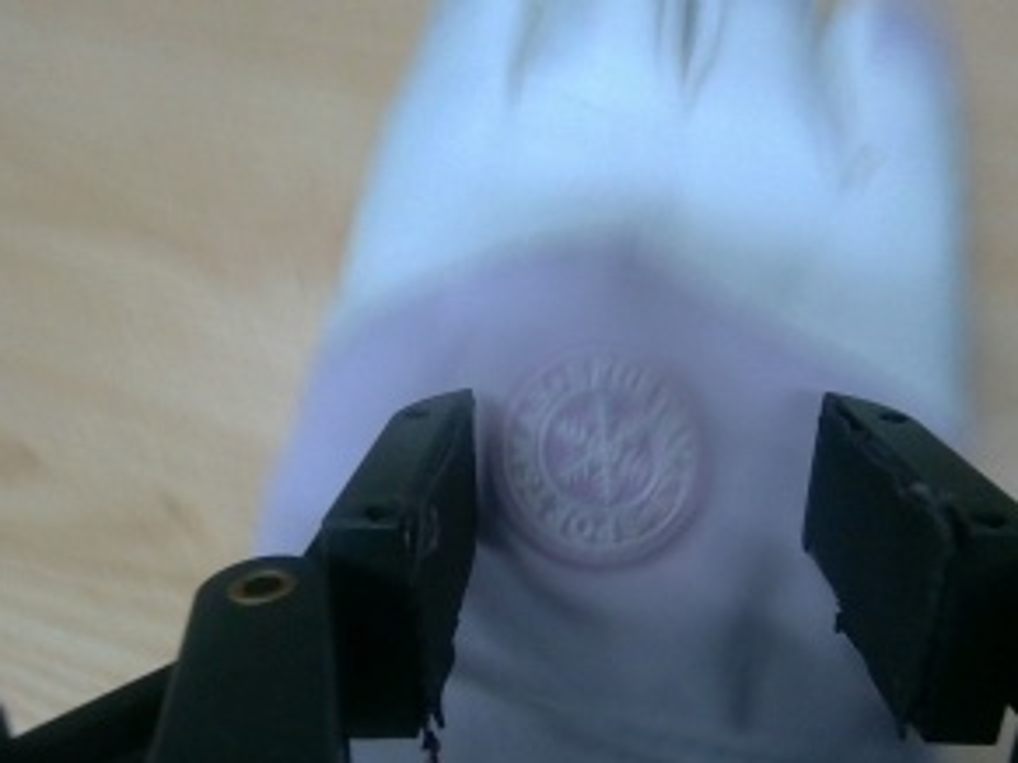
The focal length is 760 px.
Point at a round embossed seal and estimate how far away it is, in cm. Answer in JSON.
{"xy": [599, 460], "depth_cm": 10.5}
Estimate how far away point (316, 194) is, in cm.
17.4
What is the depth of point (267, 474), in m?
0.146
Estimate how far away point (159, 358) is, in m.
0.159
